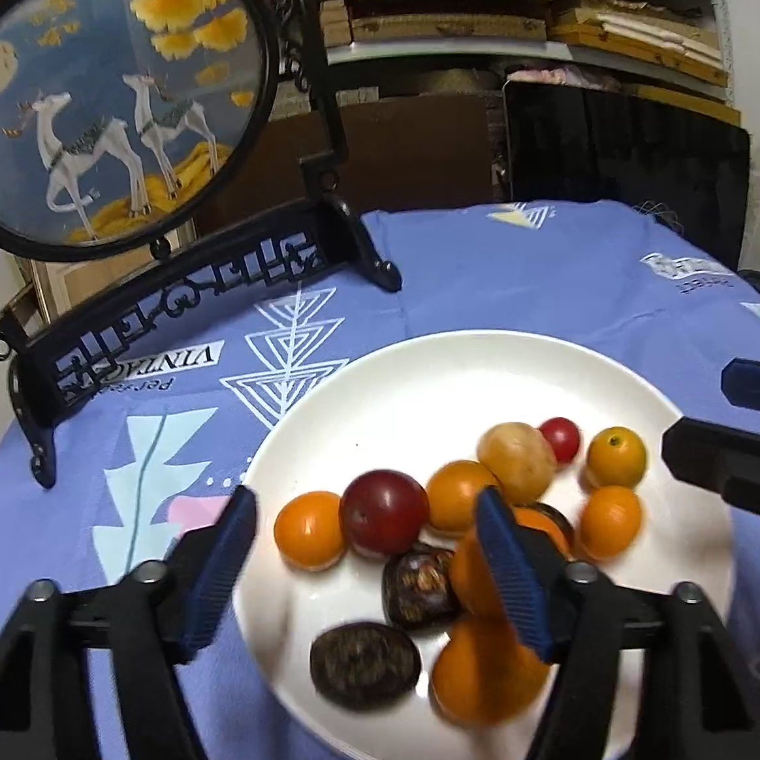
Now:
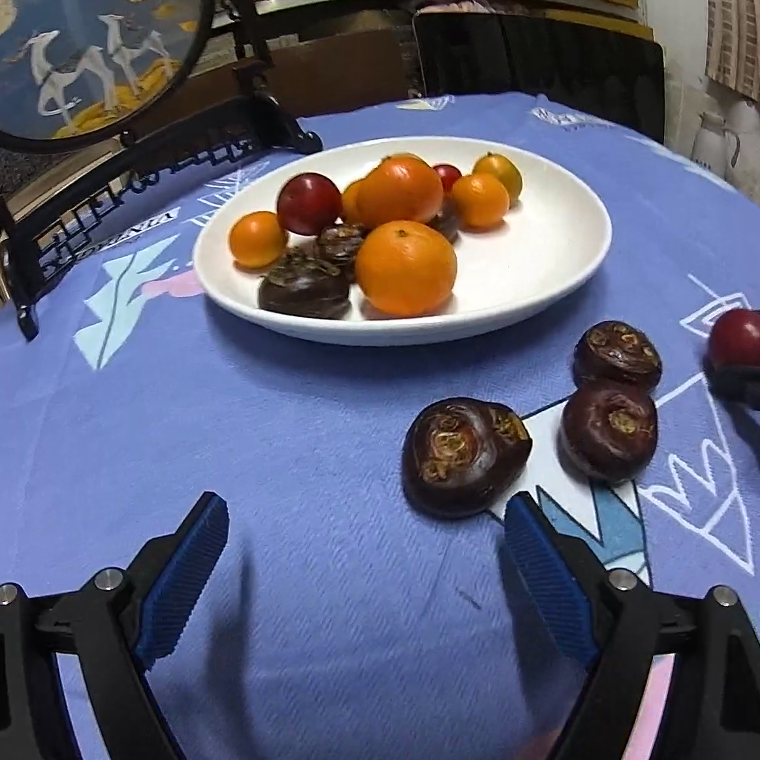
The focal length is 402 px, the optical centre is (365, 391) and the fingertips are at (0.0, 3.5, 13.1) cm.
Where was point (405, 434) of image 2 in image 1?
out of view
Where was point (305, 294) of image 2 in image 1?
[368, 703]
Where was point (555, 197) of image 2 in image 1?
[684, 489]
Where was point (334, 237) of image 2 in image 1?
[412, 582]
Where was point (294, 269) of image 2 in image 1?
[356, 669]
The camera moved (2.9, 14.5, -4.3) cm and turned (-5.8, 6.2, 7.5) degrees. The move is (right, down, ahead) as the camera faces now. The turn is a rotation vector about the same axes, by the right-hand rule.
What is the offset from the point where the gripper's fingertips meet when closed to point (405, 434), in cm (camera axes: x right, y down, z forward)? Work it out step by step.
In image 1: out of view, so can't triangulate
Estimated depth ≈ 14.2 cm
Right of the camera = (x - centre x) · depth / focal length = (405 - 365) · 14.2 / 402 = 1.4 cm
Down from the camera = (y - centre y) · depth / focal length = (434 - 391) · 14.2 / 402 = 1.5 cm
From the fingertips = (right, down, depth) - fingertips = (1.4, 1.5, 14.2) - (0.0, 3.5, 13.1) = (1.4, -2.0, 1.1) cm
Is that point where the fingertips would close? no
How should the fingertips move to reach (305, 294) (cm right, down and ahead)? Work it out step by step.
In image 1: (368, 703)
Lens distortion: too large to triangulate
Estimated depth ≈ 17.3 cm
Right of the camera = (x - centre x) · depth / focal length = (305 - 365) · 17.3 / 402 = -2.6 cm
Down from the camera = (y - centre y) · depth / focal length = (294 - 391) · 17.3 / 402 = -4.2 cm
From the fingertips = (right, down, depth) - fingertips = (-2.6, -4.2, 17.3) - (0.0, 3.5, 13.1) = (-2.6, -7.7, 4.2) cm
Is that point where the fingertips would close? no
